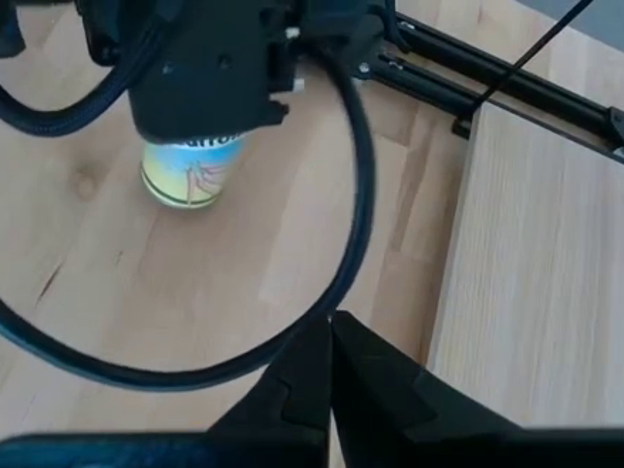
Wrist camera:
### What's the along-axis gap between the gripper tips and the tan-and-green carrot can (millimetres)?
218 mm

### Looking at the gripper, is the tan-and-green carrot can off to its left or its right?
left

